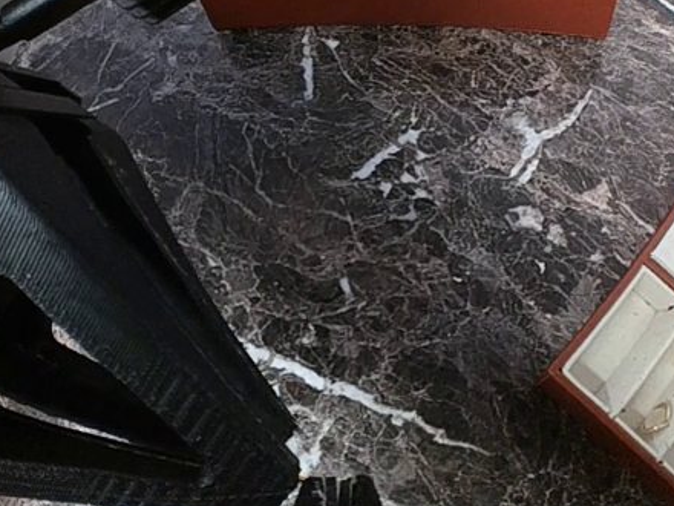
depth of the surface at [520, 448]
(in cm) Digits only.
17.9

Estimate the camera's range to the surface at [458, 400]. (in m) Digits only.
0.191

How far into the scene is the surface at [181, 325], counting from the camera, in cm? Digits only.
8.0

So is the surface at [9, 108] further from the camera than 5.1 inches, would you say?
no

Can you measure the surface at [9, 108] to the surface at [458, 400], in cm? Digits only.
17.4

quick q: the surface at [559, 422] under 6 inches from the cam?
no

